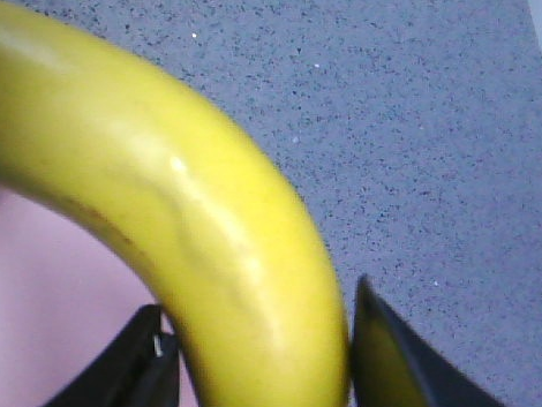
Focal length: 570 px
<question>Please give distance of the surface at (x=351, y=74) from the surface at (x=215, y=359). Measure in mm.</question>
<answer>The Euclidean distance from the surface at (x=351, y=74) to the surface at (x=215, y=359) measures 329 millimetres.</answer>
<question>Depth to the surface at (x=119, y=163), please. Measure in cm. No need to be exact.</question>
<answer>In camera coordinates, the surface at (x=119, y=163) has a depth of 11 centimetres.</answer>
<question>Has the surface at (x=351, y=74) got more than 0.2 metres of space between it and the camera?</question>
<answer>yes</answer>
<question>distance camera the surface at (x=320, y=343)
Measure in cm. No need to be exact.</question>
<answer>From where the picture was taken, the surface at (x=320, y=343) is about 11 centimetres away.</answer>
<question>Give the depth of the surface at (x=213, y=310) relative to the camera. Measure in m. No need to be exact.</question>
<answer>The camera sees the surface at (x=213, y=310) at a depth of 0.11 metres.</answer>
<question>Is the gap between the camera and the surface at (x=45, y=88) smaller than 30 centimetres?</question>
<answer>yes</answer>
